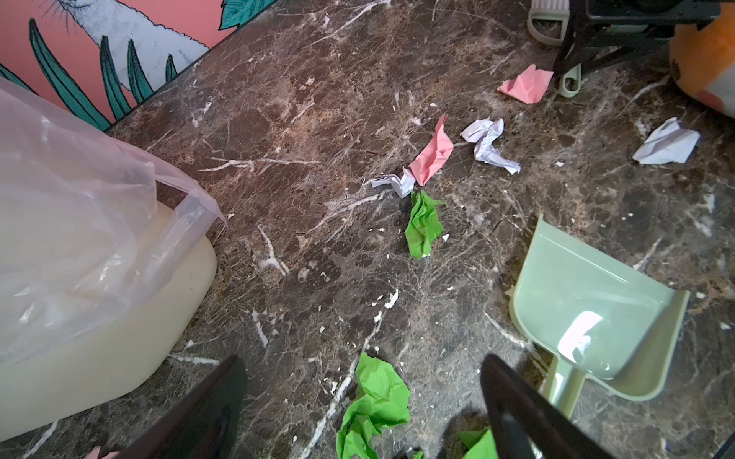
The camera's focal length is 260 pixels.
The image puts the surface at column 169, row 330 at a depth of 262 millimetres.
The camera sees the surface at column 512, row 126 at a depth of 307 millimetres.
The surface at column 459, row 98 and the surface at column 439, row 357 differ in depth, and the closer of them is the surface at column 439, row 357.
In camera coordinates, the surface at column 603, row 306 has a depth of 243 millimetres.
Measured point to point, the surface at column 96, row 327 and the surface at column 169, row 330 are 105 millimetres apart.
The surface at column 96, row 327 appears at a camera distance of 167 millimetres.
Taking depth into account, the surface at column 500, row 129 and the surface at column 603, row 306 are 192 millimetres apart.
